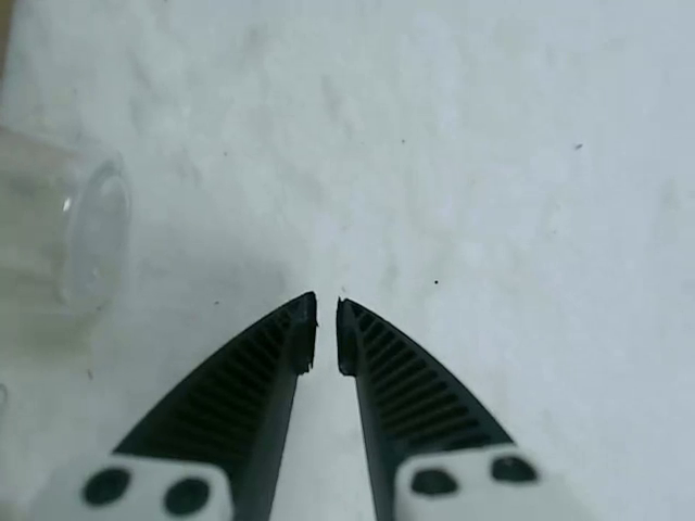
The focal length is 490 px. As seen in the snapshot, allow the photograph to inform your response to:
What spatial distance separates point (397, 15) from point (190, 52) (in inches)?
2.86

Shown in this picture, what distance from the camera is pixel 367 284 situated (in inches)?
6.75

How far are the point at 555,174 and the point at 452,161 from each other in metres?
0.041

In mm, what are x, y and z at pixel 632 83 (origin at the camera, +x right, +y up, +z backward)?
(109, 71, -195)

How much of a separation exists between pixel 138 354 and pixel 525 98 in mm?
164

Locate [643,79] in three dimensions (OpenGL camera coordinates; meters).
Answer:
(0.114, 0.072, -0.196)

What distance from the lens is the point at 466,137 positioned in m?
0.181

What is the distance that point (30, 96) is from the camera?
0.157 m

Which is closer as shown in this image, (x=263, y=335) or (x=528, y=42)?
(x=263, y=335)

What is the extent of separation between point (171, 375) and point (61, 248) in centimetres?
5.1

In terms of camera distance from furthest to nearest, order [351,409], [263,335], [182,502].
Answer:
[351,409] > [263,335] > [182,502]

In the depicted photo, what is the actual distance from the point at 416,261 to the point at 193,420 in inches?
4.05

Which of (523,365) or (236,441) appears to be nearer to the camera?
(236,441)

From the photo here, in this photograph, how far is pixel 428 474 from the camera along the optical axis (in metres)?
0.079

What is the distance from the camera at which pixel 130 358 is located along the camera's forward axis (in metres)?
0.156

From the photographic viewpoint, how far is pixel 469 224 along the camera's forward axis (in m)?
0.181

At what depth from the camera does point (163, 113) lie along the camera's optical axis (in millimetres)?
165

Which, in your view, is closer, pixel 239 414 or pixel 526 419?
pixel 239 414

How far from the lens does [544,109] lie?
18.6 cm

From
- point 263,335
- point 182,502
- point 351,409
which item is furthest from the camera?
point 351,409

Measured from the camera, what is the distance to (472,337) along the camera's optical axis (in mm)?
182

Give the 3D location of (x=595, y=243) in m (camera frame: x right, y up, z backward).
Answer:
(0.092, 0.007, -0.190)

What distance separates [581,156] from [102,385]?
0.186 meters
